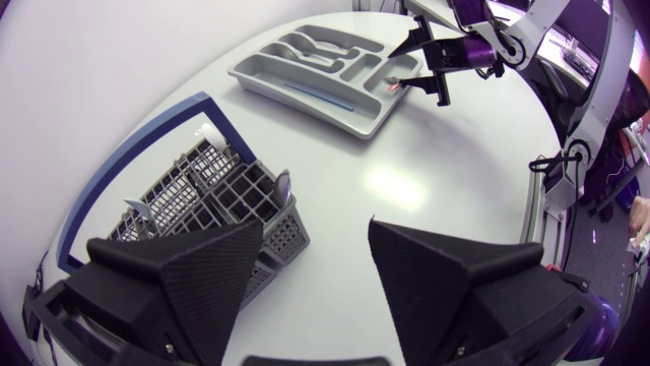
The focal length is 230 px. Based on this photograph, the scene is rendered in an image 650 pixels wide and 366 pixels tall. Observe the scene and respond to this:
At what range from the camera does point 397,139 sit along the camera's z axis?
0.365 metres

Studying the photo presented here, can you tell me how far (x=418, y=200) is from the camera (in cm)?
29.9

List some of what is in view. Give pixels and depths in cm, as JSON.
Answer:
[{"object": "spoon", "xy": [282, 187], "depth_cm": 17.8}]

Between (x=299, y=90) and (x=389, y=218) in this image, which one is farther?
(x=299, y=90)

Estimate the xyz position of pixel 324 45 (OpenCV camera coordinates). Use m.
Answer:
(0.024, -0.325, 0.561)

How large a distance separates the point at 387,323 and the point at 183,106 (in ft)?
0.983

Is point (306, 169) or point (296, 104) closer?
point (306, 169)

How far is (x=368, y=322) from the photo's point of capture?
220 mm

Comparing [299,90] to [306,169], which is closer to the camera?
[306,169]

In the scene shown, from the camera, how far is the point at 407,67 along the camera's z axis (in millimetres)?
471

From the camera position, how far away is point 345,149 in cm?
36.6

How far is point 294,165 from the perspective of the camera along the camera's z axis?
1.186 feet

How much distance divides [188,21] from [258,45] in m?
0.244

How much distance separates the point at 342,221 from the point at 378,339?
163 mm

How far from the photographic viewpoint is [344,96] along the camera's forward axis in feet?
1.365

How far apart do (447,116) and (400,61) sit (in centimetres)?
18.2

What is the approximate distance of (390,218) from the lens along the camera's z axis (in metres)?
0.292

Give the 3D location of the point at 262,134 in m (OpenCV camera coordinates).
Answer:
(-0.096, -0.057, 0.410)
